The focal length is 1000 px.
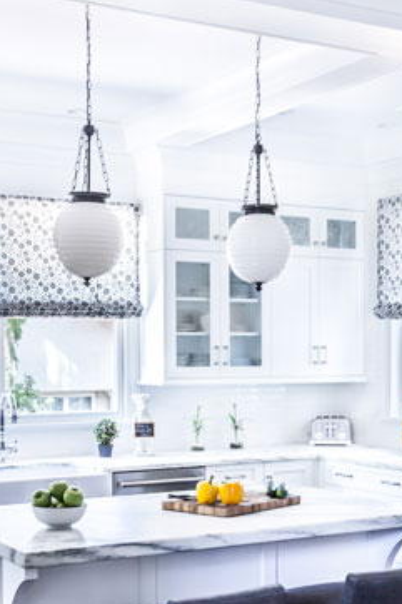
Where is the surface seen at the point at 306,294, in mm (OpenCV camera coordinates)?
(726, -45, 6980)

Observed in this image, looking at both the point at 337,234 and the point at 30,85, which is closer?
the point at 30,85

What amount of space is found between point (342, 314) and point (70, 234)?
3.60 m

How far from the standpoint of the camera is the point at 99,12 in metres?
4.50

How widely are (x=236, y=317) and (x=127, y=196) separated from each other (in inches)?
42.6

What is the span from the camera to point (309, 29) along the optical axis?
160 inches

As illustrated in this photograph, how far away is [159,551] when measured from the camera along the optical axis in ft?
11.0

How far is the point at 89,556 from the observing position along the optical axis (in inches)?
126

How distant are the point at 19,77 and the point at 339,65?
71.5 inches

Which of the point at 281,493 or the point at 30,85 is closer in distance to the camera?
the point at 281,493

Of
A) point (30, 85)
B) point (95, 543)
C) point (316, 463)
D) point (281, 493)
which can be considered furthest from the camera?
point (316, 463)

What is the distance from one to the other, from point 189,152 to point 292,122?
2.26 ft

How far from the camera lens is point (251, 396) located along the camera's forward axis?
23.3ft

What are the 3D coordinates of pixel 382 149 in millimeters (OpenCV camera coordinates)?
(1266, -1056, 7118)

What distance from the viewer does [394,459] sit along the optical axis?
6.15 m

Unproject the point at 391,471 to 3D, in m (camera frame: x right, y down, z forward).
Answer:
(1.16, 1.04, 6.11)

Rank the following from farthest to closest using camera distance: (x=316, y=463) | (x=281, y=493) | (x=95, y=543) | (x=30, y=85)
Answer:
(x=316, y=463) → (x=30, y=85) → (x=281, y=493) → (x=95, y=543)

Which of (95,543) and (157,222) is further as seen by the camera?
(157,222)

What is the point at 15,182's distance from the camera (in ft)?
20.4

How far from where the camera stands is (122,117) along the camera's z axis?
647cm

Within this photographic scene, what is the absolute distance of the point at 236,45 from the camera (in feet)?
16.3

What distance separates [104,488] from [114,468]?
13cm

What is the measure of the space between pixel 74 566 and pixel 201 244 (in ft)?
11.1
